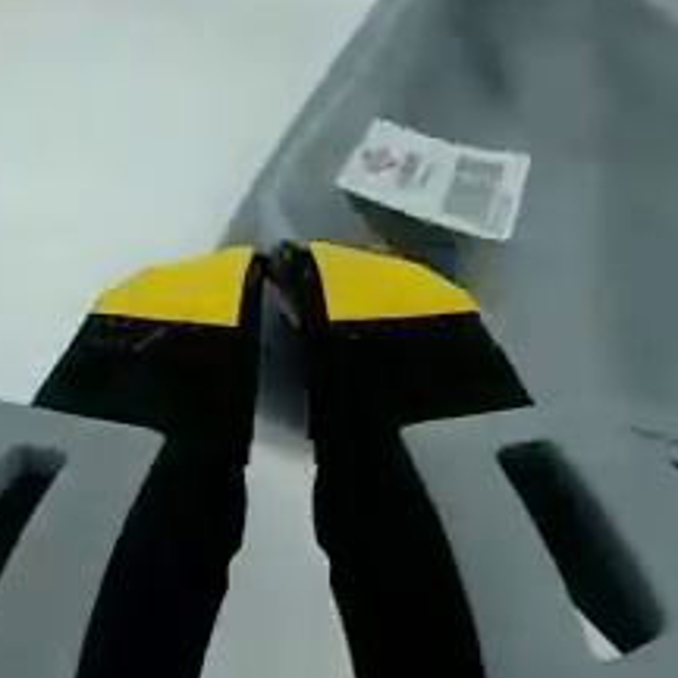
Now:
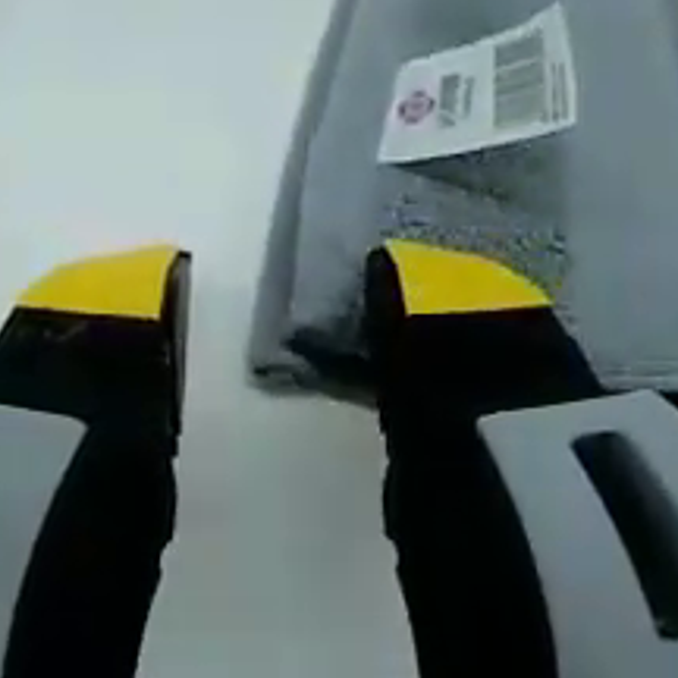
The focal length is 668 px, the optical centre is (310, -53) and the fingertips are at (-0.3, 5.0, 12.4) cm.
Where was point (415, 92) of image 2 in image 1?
[382, 148]
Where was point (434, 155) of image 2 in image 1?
[385, 204]
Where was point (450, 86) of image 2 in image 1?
[413, 160]
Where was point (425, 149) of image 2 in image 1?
[378, 195]
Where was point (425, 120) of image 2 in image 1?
[384, 173]
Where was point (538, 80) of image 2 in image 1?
[489, 194]
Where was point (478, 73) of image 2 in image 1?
[440, 164]
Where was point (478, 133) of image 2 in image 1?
[428, 206]
